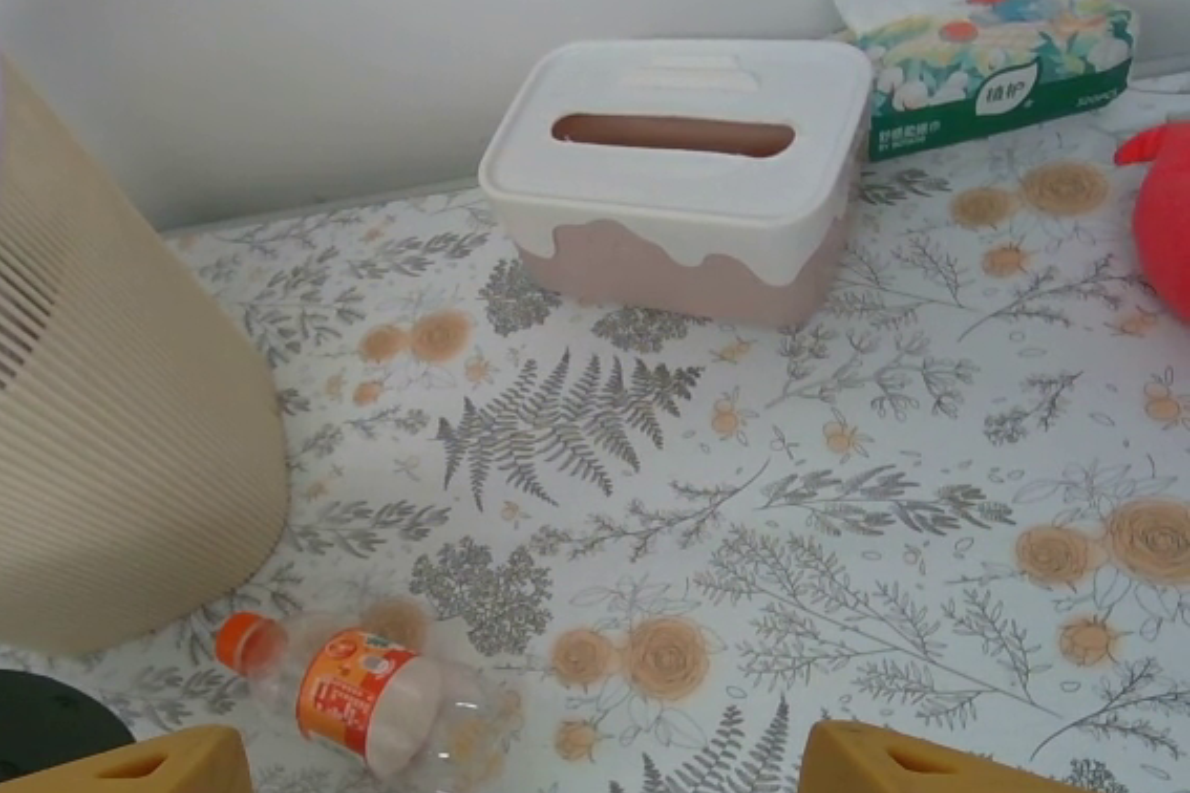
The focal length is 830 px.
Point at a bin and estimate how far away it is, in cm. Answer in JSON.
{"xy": [36, 426], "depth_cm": 33.4}
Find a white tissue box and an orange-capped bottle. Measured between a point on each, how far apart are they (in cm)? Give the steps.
White tissue box: pixel (676, 164), depth: about 41.7 cm
Orange-capped bottle: pixel (372, 710), depth: about 36.2 cm
Difference across the image: about 29.6 cm
Depth difference = 41.7 - 36.2 = 5.5 cm
Straight-line distance = sqrt(difference across the image^2 + depth difference^2) = sqrt(29.6^2 + 5.5^2) = 30.1 cm
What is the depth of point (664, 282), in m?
0.450
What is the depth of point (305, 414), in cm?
53.5
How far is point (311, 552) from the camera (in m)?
0.484
